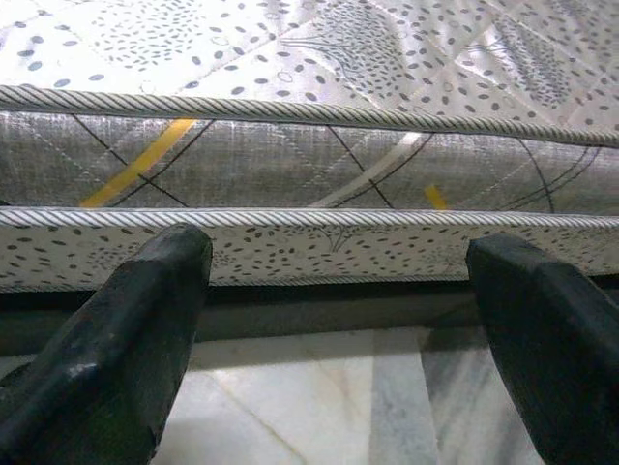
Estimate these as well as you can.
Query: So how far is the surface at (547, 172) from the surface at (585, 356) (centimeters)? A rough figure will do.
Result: approx. 28 cm
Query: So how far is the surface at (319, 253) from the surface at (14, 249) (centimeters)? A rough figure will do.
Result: approx. 22 cm
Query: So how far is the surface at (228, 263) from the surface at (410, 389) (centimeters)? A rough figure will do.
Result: approx. 43 cm
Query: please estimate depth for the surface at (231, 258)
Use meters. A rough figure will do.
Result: approx. 0.31 m
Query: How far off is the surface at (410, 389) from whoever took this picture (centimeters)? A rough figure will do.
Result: approx. 61 cm
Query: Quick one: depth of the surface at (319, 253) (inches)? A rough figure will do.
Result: approx. 13 in
